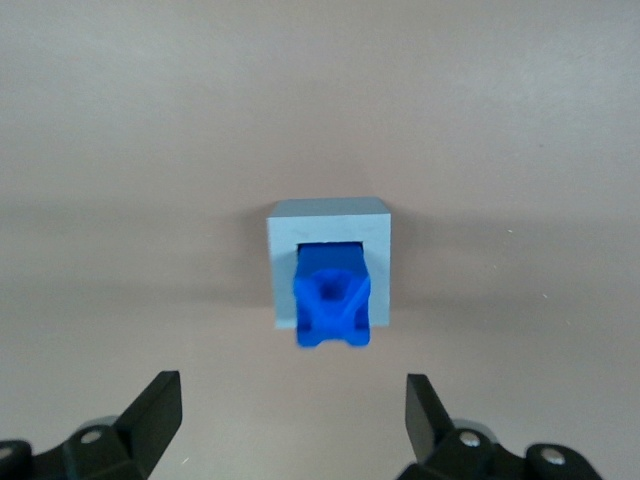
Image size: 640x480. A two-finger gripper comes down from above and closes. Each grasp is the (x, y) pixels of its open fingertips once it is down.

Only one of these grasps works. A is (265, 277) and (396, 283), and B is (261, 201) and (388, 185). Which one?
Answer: A

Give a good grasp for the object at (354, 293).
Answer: [[264, 294], [398, 295]]

